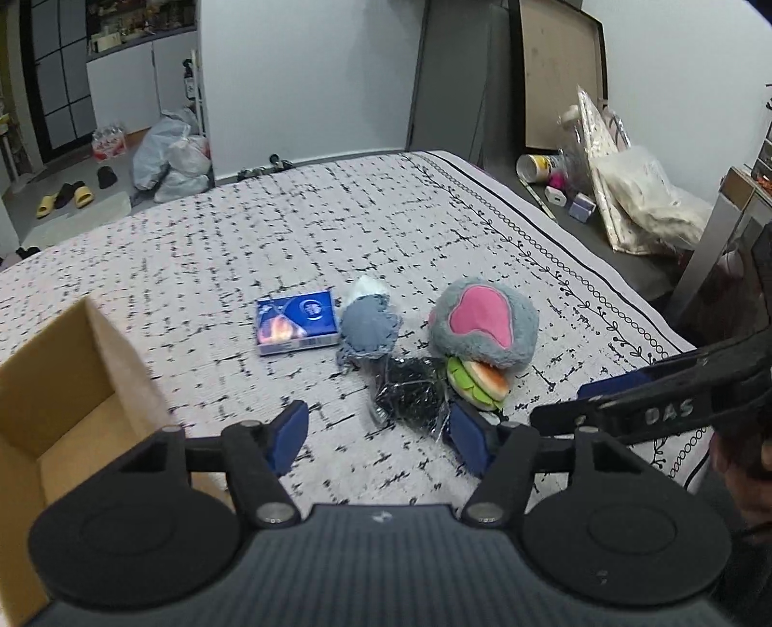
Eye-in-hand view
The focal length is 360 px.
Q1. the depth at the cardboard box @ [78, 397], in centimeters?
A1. The depth is 22.0 centimeters.

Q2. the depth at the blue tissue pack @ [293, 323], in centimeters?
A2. The depth is 31.1 centimeters.

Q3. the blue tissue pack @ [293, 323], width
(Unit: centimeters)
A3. About 7.2 centimeters, judging by the image.

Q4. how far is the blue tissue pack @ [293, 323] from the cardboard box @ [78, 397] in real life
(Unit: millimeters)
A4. Around 211 millimeters.

